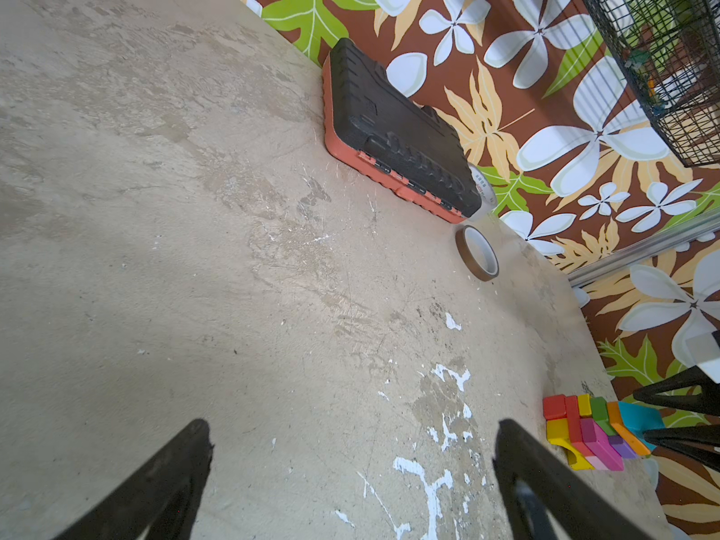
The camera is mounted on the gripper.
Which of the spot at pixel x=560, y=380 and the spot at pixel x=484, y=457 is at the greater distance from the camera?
the spot at pixel x=560, y=380
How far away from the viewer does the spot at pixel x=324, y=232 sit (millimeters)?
312 mm
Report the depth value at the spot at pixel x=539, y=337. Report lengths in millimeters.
541 mm
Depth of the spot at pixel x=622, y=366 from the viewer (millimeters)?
736 mm
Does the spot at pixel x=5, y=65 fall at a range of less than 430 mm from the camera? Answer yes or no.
yes
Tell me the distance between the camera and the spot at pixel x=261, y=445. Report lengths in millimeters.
193 mm
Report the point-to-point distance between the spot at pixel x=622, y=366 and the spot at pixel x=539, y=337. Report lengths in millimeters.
380 mm
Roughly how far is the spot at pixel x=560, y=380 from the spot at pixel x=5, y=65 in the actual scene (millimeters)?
717 mm
